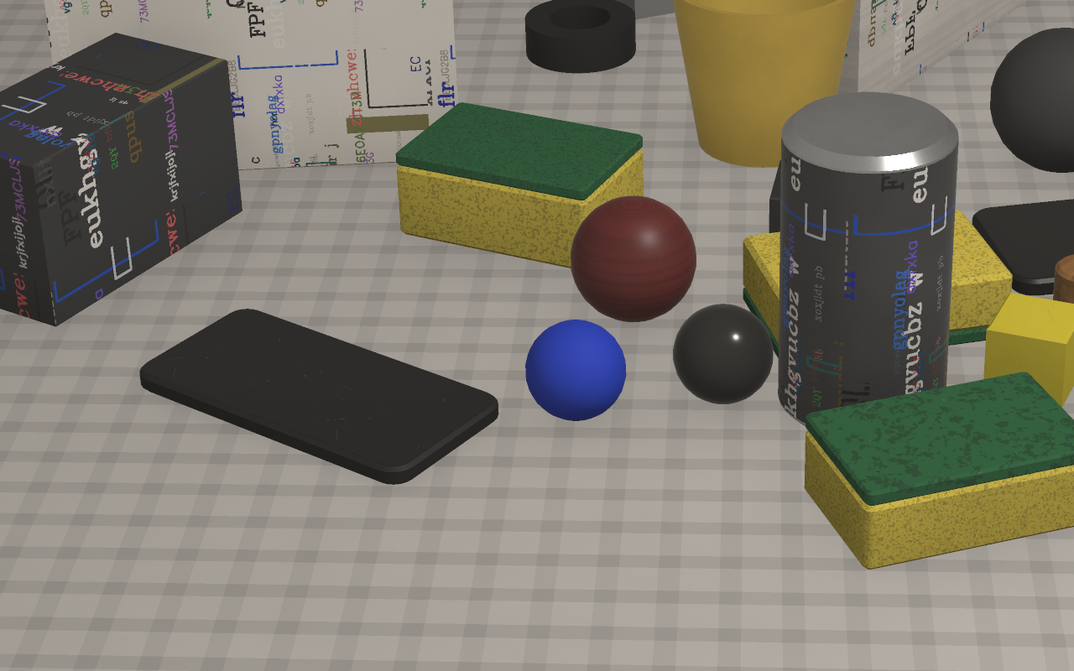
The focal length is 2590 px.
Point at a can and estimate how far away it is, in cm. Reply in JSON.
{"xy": [864, 250], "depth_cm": 96.1}
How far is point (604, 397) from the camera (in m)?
1.009
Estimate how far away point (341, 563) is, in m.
0.945
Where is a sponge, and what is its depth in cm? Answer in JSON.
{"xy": [942, 469], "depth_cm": 92.4}
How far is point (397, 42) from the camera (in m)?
1.209
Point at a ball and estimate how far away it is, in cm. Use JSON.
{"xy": [633, 258], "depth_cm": 106.2}
